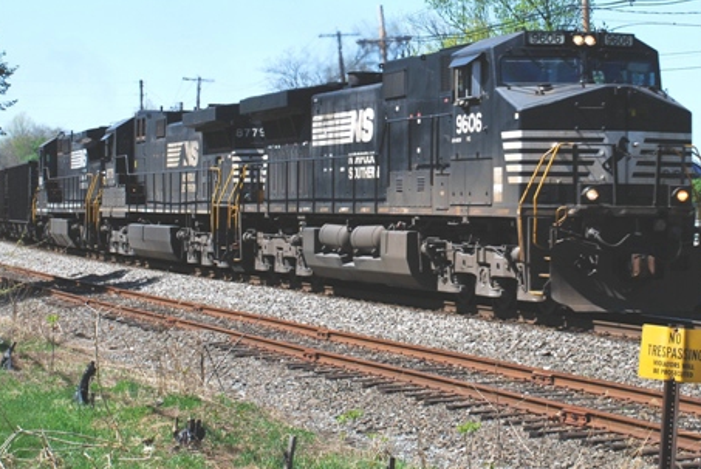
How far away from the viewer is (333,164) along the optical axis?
1936cm

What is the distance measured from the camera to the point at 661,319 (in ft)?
49.4

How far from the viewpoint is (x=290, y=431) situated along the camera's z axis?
9.05 meters

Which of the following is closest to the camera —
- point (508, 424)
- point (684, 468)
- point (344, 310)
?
point (684, 468)

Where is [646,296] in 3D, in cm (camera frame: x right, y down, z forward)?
(398, 83, 1412)

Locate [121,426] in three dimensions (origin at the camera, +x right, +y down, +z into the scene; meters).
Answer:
(-1.93, 1.62, 8.88)

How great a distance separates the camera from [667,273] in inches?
565

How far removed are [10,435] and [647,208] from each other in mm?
8995

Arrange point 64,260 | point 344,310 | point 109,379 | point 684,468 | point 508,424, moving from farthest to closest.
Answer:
point 64,260 → point 344,310 → point 109,379 → point 508,424 → point 684,468

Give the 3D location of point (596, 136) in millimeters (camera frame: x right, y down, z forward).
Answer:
(3310, -1312, 14076)

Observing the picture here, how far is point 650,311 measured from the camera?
14127 mm

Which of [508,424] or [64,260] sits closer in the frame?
[508,424]

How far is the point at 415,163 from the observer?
16796 millimetres

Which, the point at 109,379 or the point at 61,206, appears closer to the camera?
the point at 109,379

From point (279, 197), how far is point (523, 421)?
42.4 ft

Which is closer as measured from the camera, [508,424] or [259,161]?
[508,424]

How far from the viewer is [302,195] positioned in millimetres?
20464

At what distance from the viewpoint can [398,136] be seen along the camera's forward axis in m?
17.2

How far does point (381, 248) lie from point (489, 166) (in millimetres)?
3183

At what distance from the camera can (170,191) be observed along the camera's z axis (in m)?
26.8

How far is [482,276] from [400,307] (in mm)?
2486

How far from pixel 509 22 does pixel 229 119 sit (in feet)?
104

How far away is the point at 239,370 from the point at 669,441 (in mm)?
7546
